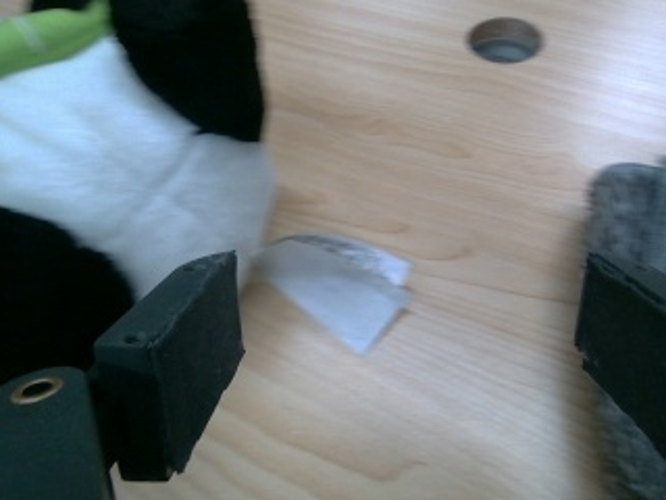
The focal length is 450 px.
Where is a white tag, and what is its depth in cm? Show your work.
Pixel: (342, 284)
Edge pixels: (307, 312), (364, 242)
Apparent span = sqrt((364 - 307)^2 + (312 - 242)^2) = 90 px
Actual span: about 4.4 cm
Depth = focal length * actual span / apparent span = 450 * 4.4 / 90 = 22.0 cm
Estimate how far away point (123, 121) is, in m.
0.152
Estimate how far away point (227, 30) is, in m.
0.156
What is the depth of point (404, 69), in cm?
29.2
